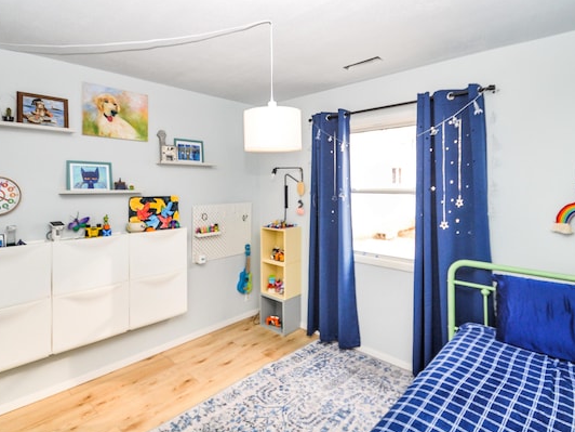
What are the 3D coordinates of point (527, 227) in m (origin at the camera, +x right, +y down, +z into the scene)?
(1.51, 0.07, 2.17)

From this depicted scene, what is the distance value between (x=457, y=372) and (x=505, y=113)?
1642 mm

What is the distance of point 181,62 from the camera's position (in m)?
2.41

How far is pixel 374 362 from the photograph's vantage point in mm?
2861

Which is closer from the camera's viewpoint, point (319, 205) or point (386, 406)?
point (386, 406)

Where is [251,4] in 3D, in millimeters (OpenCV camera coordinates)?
(-179, -1029, 1646)

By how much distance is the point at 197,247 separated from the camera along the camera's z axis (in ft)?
10.7

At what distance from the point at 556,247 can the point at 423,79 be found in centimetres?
144

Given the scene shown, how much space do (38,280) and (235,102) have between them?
7.83 feet

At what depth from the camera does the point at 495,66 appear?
7.38 ft

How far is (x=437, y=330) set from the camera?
249 centimetres

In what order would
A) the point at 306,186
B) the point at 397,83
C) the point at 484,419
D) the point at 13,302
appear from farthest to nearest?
the point at 306,186 > the point at 397,83 > the point at 13,302 > the point at 484,419

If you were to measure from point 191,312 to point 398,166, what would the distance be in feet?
7.71

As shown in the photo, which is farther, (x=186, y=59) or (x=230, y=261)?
(x=230, y=261)

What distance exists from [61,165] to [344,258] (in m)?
2.33

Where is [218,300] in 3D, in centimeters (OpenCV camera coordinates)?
(-72, 88, 351)

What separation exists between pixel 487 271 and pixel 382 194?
42.2 inches

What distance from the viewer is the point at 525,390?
4.87 feet

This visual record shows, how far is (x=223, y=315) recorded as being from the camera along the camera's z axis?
356cm

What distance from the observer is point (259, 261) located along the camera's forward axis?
3.81 meters

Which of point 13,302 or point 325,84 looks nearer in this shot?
point 13,302

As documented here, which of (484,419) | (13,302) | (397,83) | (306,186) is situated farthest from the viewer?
(306,186)

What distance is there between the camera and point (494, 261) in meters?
2.30
